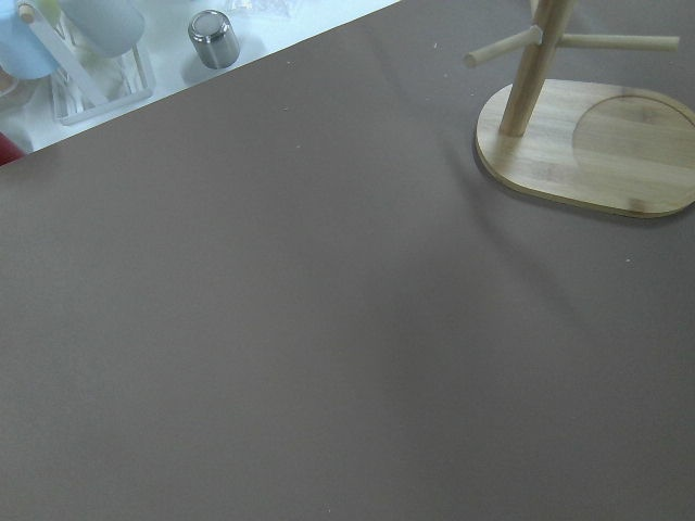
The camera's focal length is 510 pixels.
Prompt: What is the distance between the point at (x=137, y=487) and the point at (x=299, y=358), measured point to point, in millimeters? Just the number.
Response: 167

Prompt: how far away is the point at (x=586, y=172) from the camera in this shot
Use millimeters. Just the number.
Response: 470

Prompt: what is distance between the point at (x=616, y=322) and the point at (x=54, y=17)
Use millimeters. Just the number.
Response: 707

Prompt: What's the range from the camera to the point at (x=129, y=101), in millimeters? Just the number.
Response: 702

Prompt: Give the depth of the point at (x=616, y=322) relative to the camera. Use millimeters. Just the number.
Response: 427

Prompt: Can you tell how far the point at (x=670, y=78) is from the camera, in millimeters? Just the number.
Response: 506

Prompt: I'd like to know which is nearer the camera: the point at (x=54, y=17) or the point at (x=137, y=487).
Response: point at (x=137, y=487)

